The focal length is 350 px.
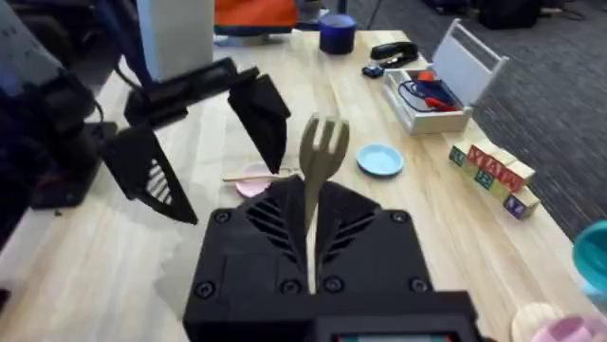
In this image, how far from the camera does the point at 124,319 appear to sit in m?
0.384

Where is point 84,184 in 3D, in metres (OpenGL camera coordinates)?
(-0.336, -0.028, -0.522)

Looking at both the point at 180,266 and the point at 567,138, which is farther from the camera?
the point at 567,138

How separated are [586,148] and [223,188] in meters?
2.402

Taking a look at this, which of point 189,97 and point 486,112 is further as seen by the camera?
point 486,112

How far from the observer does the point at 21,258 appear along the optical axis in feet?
1.432

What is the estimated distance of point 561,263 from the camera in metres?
0.467

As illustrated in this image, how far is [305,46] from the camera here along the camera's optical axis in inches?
37.20

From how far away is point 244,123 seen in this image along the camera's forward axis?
38.0 centimetres

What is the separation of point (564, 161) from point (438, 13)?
7.739ft

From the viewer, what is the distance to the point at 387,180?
22.51 inches

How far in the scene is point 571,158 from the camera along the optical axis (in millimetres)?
2034

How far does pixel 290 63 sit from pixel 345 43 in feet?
0.511

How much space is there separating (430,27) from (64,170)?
358.9cm

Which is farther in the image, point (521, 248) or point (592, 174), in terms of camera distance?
point (592, 174)

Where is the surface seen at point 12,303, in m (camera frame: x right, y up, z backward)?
(-0.335, -0.156, -0.393)

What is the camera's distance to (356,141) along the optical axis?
0.644 m
